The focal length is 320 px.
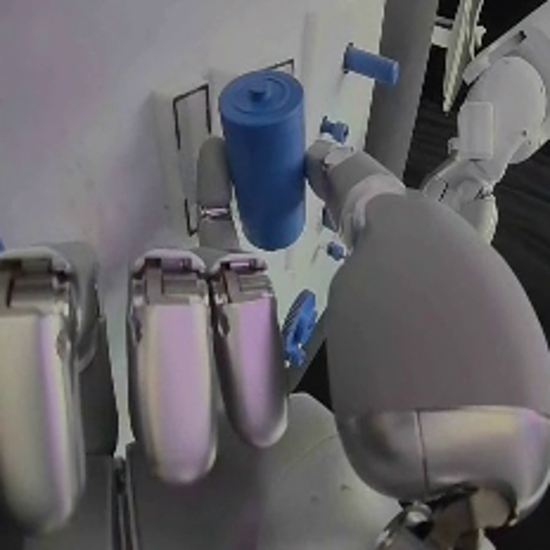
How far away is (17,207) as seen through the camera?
8.4 cm

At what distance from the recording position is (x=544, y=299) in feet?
3.615

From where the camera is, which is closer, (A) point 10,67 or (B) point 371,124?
(A) point 10,67

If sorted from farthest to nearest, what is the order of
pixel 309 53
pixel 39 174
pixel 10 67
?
pixel 309 53 > pixel 39 174 > pixel 10 67

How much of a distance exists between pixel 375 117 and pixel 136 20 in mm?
342

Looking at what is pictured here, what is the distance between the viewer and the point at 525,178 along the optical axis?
5.807 ft

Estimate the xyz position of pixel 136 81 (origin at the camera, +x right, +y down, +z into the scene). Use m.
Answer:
(-0.053, -0.057, 0.104)

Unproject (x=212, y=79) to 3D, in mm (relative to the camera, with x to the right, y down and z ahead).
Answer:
(-30, -71, 133)

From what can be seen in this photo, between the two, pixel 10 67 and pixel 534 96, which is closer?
pixel 10 67

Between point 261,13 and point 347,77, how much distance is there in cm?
12.0

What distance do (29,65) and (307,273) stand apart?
0.961 ft

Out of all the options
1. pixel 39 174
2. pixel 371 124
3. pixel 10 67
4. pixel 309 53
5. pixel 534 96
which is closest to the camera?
pixel 10 67

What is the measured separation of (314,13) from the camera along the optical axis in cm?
17.4

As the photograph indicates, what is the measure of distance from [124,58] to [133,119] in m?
0.020

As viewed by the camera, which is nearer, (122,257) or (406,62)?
(122,257)

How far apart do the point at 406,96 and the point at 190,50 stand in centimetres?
47.4

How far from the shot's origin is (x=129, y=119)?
0.108 metres

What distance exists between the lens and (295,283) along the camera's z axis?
321 mm

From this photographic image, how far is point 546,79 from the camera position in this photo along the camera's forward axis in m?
0.242

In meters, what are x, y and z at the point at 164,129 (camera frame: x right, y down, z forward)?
(-0.047, -0.048, 0.124)

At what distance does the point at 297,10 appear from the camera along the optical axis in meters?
0.161

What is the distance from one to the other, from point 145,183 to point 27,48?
6.5 centimetres

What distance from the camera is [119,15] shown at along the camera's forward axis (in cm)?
8.7
